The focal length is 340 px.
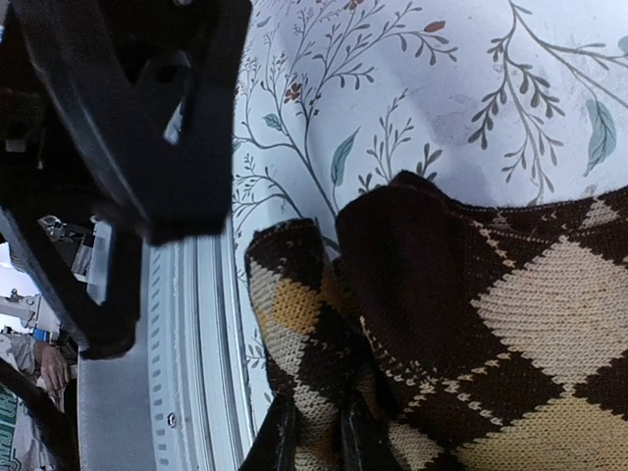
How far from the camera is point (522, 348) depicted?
66 millimetres

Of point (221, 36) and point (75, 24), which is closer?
point (75, 24)

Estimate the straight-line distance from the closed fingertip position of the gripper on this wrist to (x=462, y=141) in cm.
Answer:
9.9

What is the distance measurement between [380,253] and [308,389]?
4.0 cm

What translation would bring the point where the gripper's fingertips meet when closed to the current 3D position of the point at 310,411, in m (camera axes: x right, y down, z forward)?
(-0.003, -0.007, -0.016)

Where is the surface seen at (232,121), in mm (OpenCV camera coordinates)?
(-16, -21, 61)

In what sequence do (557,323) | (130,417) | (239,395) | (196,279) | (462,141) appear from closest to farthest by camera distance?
(557,323)
(462,141)
(239,395)
(196,279)
(130,417)

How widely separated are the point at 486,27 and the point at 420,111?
49 mm

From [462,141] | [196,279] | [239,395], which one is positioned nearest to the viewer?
[462,141]

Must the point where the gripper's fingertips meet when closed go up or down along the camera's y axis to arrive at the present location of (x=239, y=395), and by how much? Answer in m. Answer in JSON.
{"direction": "down", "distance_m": 0.027}

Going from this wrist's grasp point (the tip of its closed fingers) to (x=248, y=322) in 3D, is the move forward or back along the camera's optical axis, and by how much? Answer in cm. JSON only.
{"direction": "forward", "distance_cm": 6.5}

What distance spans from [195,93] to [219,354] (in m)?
0.147

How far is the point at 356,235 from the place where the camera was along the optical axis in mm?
90

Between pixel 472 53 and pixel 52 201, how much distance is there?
0.167 m

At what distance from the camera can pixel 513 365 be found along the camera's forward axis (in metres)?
0.066

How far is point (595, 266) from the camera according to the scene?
0.200 ft

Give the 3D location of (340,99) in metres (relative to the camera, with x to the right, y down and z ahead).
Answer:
(0.012, -0.067, 0.160)

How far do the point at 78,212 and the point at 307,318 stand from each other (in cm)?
9.0

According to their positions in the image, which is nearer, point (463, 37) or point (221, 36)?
point (221, 36)

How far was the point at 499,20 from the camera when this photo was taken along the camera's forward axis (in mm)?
105

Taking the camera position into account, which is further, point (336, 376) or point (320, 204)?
point (320, 204)

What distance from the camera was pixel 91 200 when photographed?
10.2 cm

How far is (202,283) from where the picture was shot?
20.1cm

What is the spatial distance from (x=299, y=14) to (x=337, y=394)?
265 millimetres

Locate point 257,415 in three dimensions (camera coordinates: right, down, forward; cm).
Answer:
(-2.6, 8.3, 13.6)

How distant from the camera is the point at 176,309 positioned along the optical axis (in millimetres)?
215

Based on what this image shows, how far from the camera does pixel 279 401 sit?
8.0 cm
